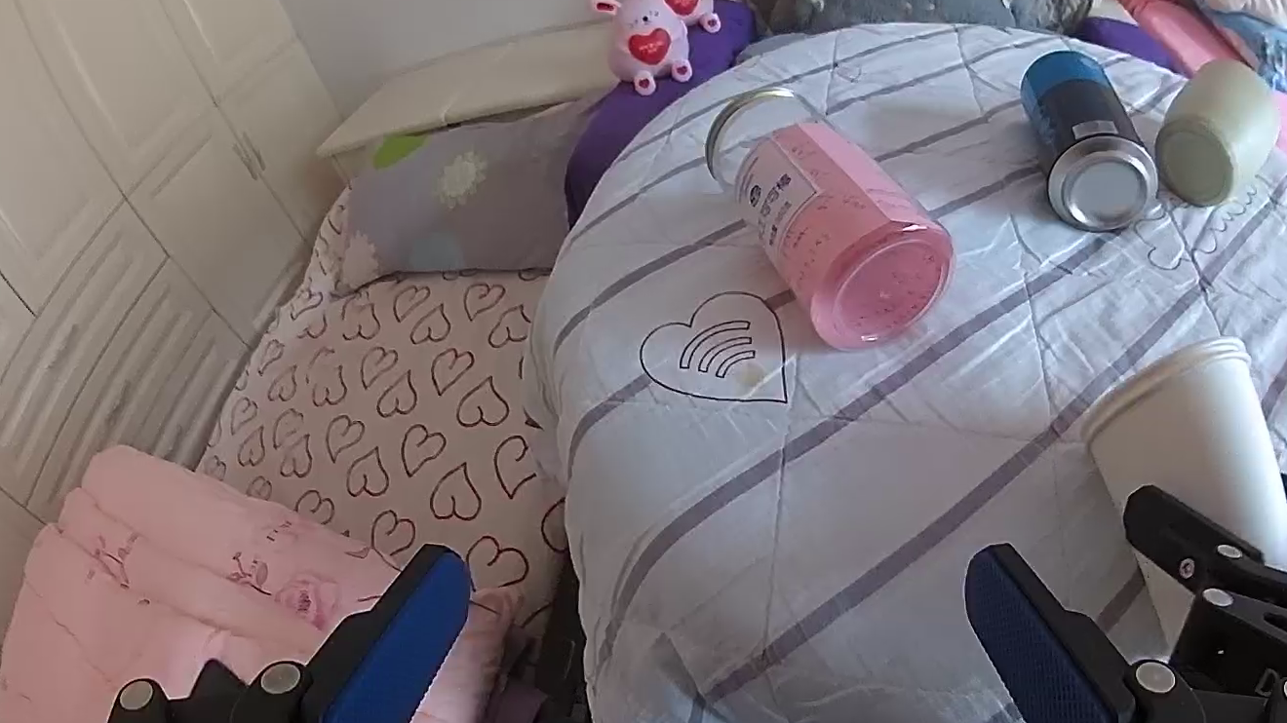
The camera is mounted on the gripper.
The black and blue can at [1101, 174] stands 6 cm high.
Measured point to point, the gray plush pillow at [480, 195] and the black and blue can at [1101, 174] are 99 cm apart.
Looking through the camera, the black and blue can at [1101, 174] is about 25 cm away.
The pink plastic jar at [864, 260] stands 6 cm high.
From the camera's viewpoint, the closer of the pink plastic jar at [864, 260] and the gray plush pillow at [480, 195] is the pink plastic jar.
